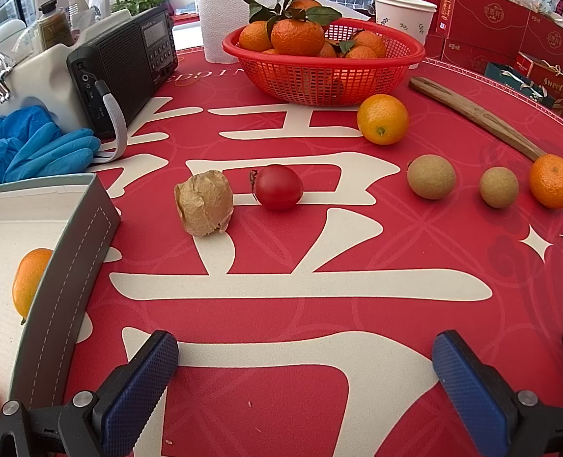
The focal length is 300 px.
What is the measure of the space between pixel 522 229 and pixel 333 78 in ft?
0.51

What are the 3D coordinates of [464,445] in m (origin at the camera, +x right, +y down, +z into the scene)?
(0.067, 0.080, 0.075)

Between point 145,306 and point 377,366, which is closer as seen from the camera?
point 377,366

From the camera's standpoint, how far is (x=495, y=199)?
0.14m

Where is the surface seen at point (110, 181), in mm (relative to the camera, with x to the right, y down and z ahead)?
(-118, -34, 183)

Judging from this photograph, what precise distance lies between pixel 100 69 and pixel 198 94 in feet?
0.33

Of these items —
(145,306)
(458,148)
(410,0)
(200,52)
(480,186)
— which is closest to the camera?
(145,306)

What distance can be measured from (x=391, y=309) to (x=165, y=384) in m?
0.09

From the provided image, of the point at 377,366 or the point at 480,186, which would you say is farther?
the point at 480,186

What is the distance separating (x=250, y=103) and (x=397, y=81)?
120 mm

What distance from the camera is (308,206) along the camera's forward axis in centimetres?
15.5

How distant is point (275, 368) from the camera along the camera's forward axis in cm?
10.4

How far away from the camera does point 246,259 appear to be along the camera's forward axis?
5.35 inches

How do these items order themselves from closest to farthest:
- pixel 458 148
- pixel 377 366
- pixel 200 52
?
pixel 377 366
pixel 458 148
pixel 200 52

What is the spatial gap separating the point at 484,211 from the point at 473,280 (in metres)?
0.05

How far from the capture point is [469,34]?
2.909 feet

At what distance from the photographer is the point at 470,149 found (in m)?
0.18

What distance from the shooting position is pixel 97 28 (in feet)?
0.62

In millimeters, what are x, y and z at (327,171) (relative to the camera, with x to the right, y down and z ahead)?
(26, -33, 171)

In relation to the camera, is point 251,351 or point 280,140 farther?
point 280,140

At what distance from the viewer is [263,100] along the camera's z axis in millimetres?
234

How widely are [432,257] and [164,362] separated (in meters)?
0.12

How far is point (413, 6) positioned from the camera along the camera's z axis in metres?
0.22
